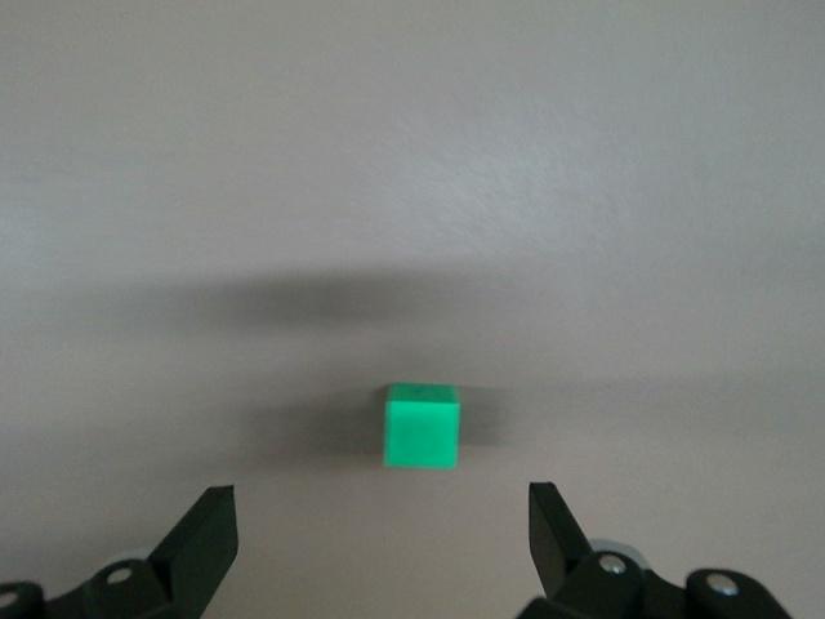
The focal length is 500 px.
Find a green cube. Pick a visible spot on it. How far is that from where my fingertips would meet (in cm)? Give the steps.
Where the fingertips would meet: pixel (382, 493), depth ≈ 16.4 cm
Green cube: pixel (422, 412), depth ≈ 24.8 cm
Ahead = object depth - fingertip depth = 24.8 - 16.4 = 8.4 cm
Right of the fingertips ≈ 1.4 cm
Down from the fingertips ≈ -1.0 cm
Straight-line distance = √(ahead² + right² + down²) = √(8.4² + 1.4² + (-1.0)²) = 8.6 cm
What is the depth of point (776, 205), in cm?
26.4
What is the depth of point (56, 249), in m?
0.271
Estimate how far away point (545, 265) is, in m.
0.270
